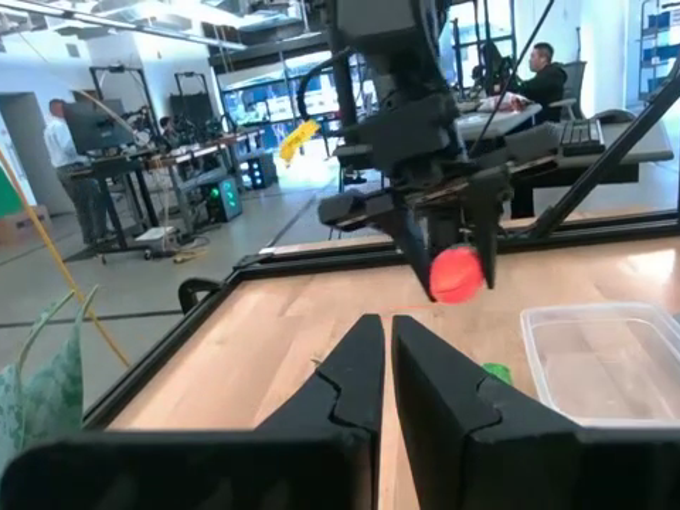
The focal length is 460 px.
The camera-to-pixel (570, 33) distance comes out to 410 cm.
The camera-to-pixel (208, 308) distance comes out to 70 cm.
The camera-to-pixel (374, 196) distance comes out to 36 cm.
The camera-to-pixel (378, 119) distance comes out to 30 cm.
